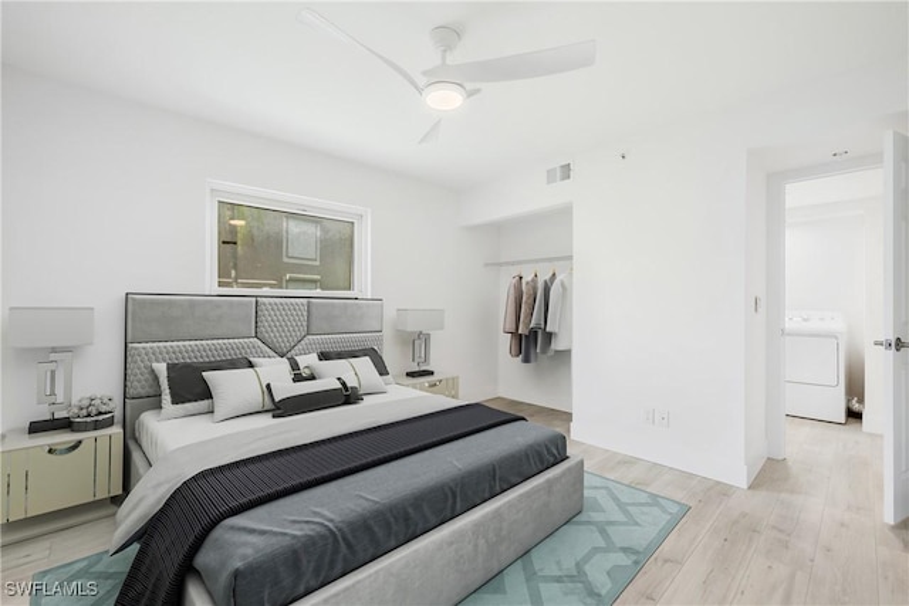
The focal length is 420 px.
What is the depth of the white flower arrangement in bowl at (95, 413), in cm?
237.7
